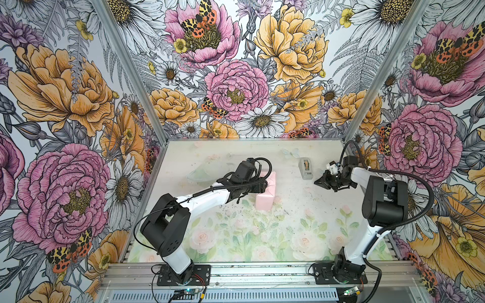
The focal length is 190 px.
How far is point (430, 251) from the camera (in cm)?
70.9
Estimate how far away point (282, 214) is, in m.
0.922
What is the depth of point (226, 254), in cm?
80.4
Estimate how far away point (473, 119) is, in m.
0.579
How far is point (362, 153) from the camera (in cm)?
112.9
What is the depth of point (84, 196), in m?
0.665
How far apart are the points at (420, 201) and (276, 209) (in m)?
0.573
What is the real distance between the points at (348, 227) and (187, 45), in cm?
110.3
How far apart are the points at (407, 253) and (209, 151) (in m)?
1.083
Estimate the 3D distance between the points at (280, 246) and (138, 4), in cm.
113.4
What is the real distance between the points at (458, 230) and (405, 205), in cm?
29.2
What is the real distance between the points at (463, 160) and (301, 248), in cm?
62.7
